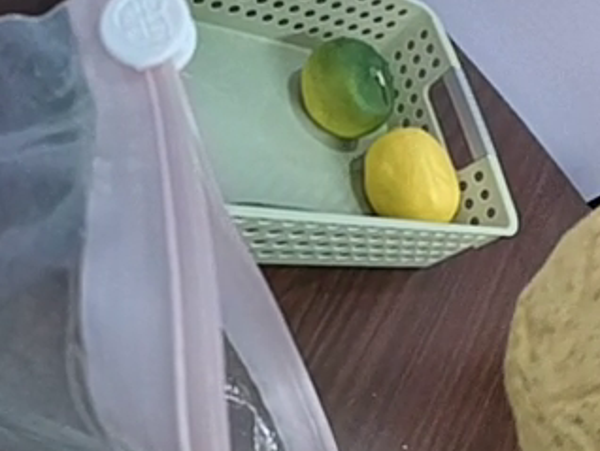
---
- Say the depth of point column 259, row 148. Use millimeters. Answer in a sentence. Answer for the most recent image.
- Point column 259, row 148 sits about 430 mm away.
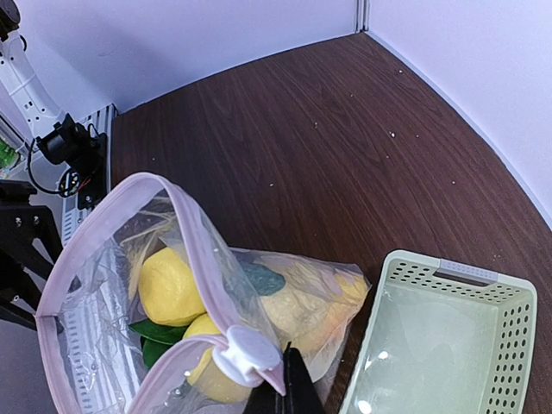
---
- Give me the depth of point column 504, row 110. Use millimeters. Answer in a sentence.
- Point column 504, row 110 sits about 415 mm away.
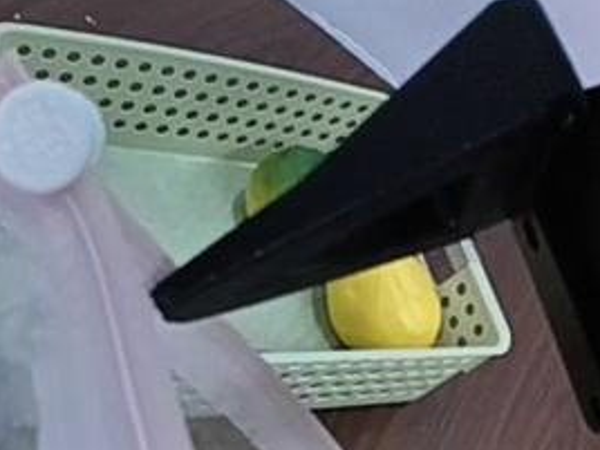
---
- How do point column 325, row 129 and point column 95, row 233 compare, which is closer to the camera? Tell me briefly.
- Closer: point column 95, row 233
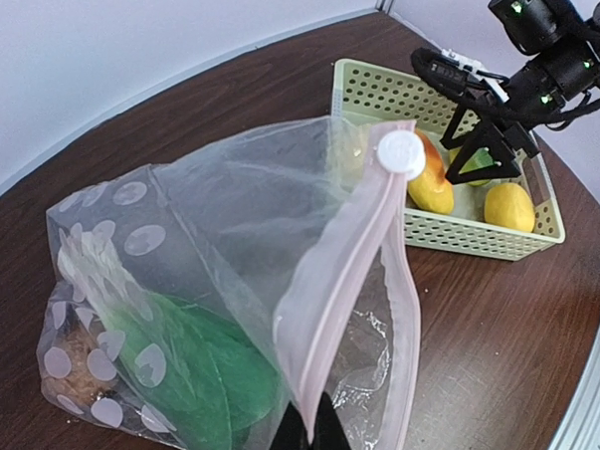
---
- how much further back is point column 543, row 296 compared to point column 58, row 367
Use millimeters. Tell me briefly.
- About 162 mm.
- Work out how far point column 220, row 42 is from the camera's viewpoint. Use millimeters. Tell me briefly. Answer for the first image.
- 453 mm, roughly.
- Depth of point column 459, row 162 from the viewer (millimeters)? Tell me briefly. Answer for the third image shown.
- About 111 mm from the camera.
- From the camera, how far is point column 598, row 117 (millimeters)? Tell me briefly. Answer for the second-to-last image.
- Around 120 mm.
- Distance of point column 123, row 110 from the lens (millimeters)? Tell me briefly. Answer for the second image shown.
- Around 677 mm.
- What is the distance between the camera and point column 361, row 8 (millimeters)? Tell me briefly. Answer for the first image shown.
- 478 mm or so.
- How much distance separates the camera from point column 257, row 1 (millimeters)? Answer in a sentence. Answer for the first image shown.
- It's roughly 444 mm from the lens.
